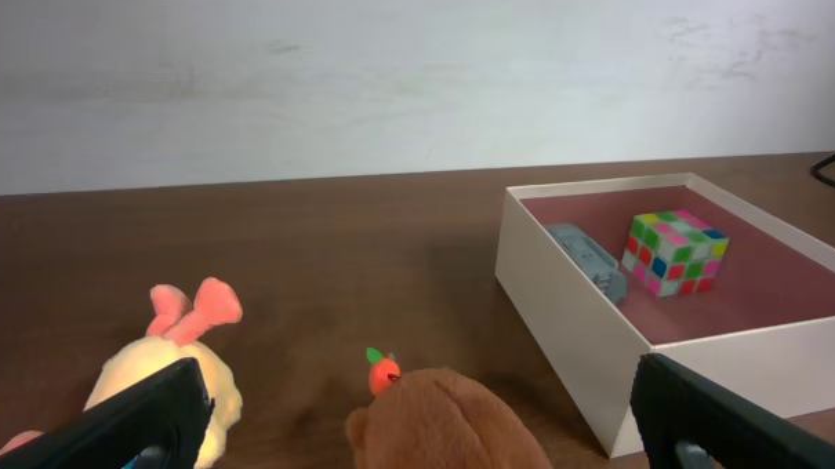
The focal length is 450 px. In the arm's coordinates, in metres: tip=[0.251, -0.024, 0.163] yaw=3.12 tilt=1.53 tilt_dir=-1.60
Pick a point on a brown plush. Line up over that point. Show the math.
Brown plush: at (438, 425)
Where the gripper would land: below the image
Offset right in the image ≈ 0.009 m
Offset up in the image ≈ 0.056 m
Image right, in the arm's axes = (cos(yaw), sin(yaw)) = (cos(3.12), sin(3.12)) = (-1.000, 0.022)
Image up, in the arm's axes = (-sin(yaw), cos(yaw)) = (-0.022, -1.000)
Move = offset right × image right + offset up × image up = 0.009 × (-1.000, 0.022) + 0.056 × (-0.022, -1.000) = (-0.010, -0.056) m
New position = tip + move = (0.251, -0.024) + (-0.010, -0.056) = (0.241, -0.080) m
Distance to move = √((-0.010)² + (-0.056)²) = 0.057 m
Already lined up (within 0.02 m)? 0.057 ≥ 0.02, so no
